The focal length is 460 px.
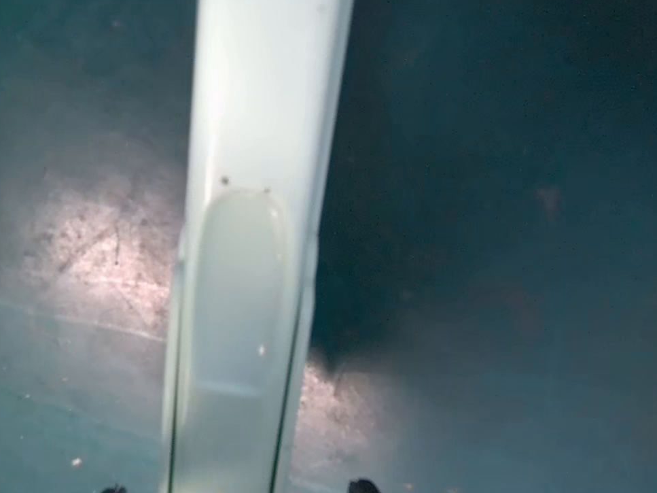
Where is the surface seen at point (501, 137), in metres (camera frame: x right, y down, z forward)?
(0.035, -0.021, 0.111)

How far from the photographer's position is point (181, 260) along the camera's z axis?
0.07 metres

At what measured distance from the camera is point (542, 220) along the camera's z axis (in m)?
0.12

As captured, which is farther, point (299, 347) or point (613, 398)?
point (613, 398)

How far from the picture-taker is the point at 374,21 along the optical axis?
0.10m

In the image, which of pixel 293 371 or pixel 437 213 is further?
pixel 437 213

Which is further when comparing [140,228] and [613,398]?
[613,398]

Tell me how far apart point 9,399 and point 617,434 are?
158 millimetres

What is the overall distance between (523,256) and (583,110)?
0.03m

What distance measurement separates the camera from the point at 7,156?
0.308ft

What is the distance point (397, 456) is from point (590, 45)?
0.10 m

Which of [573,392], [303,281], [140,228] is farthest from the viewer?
[573,392]

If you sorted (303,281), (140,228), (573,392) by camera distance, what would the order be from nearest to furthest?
(303,281), (140,228), (573,392)

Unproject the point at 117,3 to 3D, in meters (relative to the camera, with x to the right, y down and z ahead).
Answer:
(-0.045, -0.048, 0.091)

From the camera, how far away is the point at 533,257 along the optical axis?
0.388ft

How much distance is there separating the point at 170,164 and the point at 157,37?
25mm

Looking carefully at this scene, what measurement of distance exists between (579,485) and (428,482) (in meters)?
0.04

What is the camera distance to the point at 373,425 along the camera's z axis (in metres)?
0.12

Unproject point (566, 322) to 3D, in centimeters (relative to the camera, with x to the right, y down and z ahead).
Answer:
(5.3, 1.7, 12.4)

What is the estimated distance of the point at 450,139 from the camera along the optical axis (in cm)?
10.9

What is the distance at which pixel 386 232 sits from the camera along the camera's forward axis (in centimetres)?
11.2

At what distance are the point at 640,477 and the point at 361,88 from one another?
0.12m

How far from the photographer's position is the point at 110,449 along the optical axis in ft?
0.38
